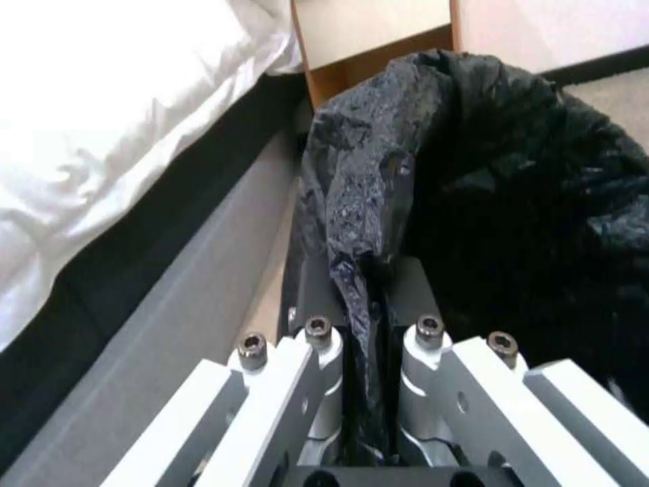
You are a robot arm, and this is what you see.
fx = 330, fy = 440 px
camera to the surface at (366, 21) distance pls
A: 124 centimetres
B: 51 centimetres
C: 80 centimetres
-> C: 80 centimetres
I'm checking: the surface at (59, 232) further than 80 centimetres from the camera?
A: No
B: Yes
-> A: No
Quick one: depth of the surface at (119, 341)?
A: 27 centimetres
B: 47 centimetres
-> B: 47 centimetres
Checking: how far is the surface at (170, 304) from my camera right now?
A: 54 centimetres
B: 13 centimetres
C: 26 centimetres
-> A: 54 centimetres
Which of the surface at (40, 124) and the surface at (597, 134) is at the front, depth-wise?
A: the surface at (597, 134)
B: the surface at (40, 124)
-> A: the surface at (597, 134)
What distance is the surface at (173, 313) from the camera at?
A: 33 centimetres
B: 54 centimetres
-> B: 54 centimetres
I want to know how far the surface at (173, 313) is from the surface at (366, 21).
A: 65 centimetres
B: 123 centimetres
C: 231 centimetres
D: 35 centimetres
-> A: 65 centimetres
